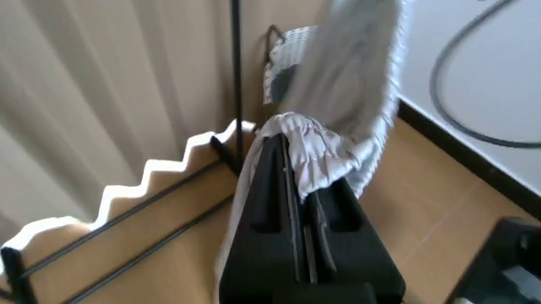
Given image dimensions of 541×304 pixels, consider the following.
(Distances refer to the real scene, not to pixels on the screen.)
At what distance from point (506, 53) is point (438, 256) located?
2.374ft

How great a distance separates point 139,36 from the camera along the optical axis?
0.718 meters

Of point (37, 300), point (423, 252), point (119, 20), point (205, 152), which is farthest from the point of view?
point (205, 152)

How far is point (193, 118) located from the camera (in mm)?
1078

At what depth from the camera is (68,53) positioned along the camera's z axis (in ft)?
2.171

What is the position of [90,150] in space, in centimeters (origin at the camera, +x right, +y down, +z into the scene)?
(-52.7, -0.5, 86.2)

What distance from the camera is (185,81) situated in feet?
3.086

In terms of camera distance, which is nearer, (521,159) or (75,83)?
(75,83)

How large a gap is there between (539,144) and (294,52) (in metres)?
0.927

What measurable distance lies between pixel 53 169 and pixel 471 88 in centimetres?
142.7

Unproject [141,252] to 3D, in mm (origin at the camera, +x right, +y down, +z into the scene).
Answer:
(-419, 329, 952)

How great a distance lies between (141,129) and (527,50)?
1.250 m

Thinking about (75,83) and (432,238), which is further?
(432,238)

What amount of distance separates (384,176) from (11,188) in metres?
1.247

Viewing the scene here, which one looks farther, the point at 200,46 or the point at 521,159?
the point at 521,159

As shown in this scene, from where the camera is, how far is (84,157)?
872 mm

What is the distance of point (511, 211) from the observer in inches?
44.85

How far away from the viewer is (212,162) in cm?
117.6

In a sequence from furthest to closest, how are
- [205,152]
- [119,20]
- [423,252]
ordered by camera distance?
[205,152], [423,252], [119,20]

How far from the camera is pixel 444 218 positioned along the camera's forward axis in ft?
3.613

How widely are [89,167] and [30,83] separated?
31.9 centimetres

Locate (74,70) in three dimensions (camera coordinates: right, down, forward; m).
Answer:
(-0.459, -0.192, 0.687)

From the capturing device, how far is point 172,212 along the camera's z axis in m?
1.046
